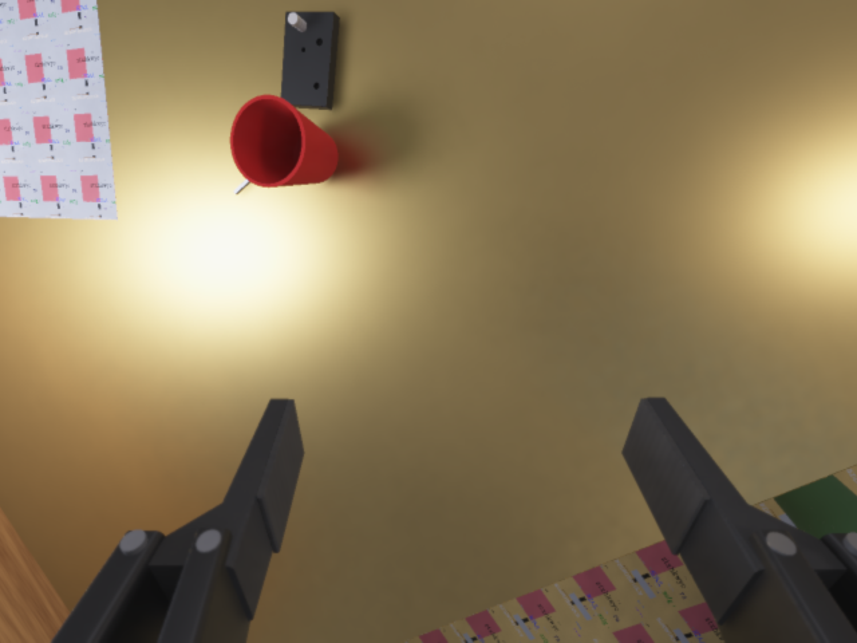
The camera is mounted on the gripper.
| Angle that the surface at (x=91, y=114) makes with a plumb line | 90° |
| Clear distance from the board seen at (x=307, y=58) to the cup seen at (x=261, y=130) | 0.016 m |
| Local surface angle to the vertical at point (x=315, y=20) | 90° |
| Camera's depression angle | 71° |
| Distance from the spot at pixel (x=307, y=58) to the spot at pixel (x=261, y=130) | 0.080 m |
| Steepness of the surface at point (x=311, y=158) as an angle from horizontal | 82° |
